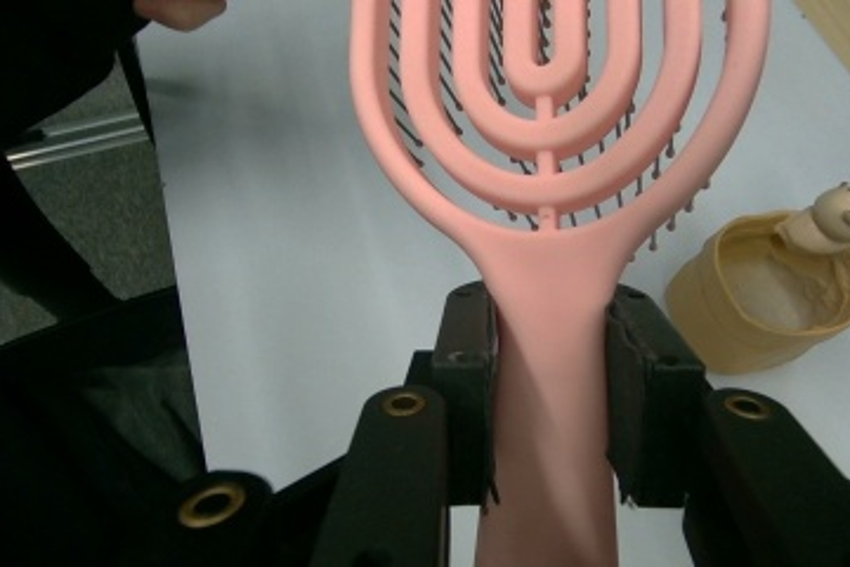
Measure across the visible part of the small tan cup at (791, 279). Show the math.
Actual size ≈ 6.7 cm
Edge pixels: (754, 216), (825, 338)
Size in the image = sqrt((825 - 754)^2 + (338 - 216)^2) = 141 px
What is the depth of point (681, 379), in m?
0.070
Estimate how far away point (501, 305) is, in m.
0.092
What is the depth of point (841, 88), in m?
0.386
